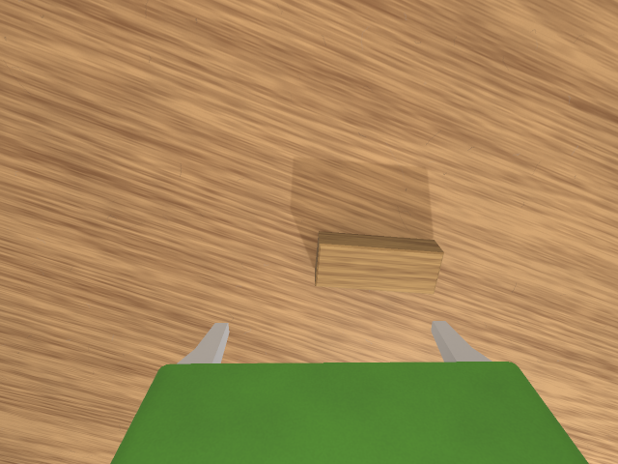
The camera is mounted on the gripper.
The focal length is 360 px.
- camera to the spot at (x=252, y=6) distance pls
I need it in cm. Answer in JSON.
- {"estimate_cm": 22}
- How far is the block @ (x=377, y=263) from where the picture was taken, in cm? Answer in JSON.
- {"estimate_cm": 27}
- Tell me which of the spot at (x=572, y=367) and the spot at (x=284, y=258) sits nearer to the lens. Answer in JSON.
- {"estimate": "spot at (x=284, y=258)"}
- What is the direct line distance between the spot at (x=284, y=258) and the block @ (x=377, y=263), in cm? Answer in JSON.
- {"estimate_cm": 8}
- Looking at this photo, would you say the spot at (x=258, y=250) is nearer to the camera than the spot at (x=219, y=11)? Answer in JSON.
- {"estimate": false}
